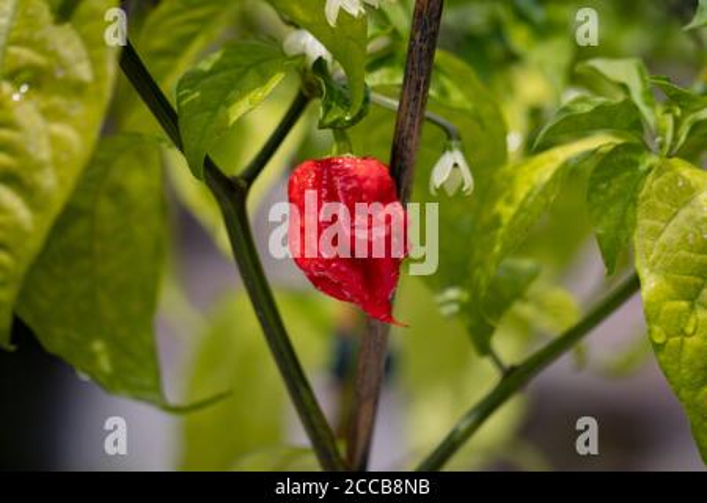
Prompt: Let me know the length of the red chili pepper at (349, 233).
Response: Best guess, 4.7 cm.

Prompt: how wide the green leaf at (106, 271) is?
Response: I'd say 4.3 cm.

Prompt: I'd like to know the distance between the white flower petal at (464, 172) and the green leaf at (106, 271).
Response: 15.3 cm

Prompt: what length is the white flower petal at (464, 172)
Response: Probably 1.4 cm.

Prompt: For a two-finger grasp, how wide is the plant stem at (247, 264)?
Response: Looks like 0.6 cm.

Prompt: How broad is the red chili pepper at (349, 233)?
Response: Close to 3.3 cm.

